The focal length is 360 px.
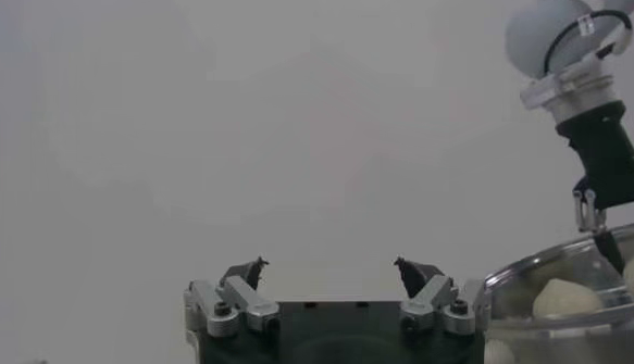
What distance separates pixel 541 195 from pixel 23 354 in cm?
102.0

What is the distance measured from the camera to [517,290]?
500mm

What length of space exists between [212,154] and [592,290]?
627 mm

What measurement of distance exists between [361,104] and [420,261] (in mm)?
327

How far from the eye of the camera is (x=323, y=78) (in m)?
0.713

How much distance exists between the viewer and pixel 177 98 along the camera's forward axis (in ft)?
2.213

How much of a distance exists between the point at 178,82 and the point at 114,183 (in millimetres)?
223

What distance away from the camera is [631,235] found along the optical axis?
465 millimetres

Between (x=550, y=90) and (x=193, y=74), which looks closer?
(x=550, y=90)

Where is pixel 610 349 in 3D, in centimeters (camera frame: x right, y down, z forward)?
(21.8, 12.4, 26.6)

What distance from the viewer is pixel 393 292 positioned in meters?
0.670

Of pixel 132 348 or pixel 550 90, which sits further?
pixel 132 348

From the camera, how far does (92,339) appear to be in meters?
0.620

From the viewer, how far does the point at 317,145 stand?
0.694 metres

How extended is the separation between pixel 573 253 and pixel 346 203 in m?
0.358

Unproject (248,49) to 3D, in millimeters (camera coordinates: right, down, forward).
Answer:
(-134, -258, 699)

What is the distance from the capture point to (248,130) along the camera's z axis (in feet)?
2.230

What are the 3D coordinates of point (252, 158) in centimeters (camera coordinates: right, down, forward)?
(-12.1, -4.5, 67.4)

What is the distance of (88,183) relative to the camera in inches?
25.44

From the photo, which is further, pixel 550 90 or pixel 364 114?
pixel 364 114

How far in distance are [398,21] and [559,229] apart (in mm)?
537
